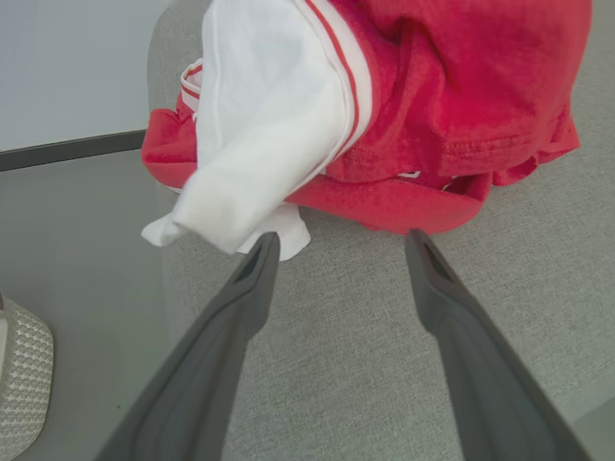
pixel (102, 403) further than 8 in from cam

yes

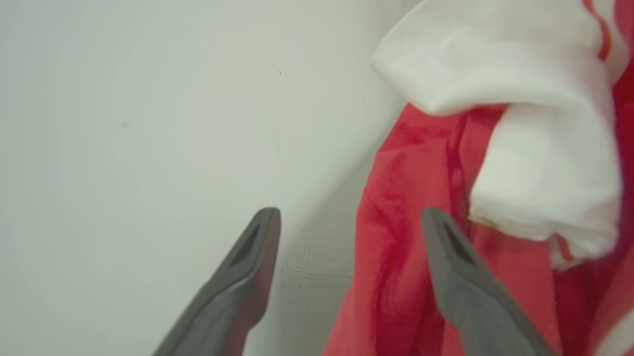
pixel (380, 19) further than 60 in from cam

no

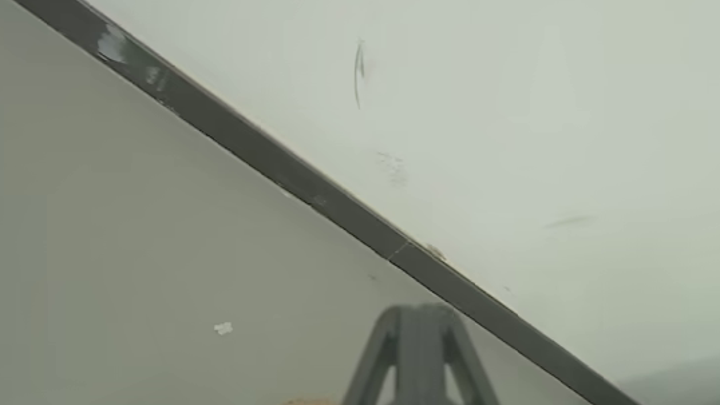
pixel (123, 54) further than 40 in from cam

no

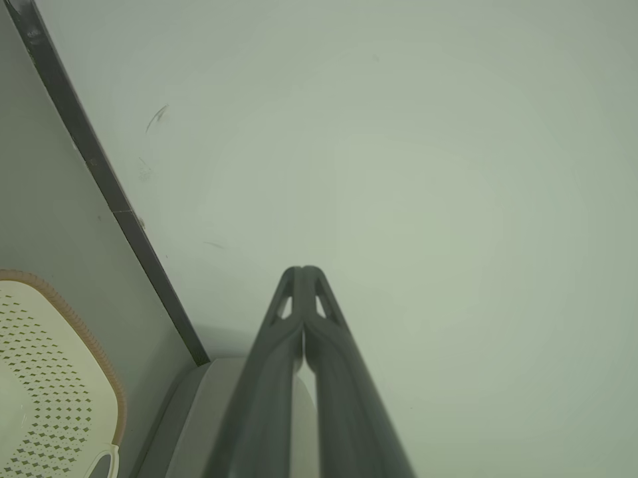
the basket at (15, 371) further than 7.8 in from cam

yes

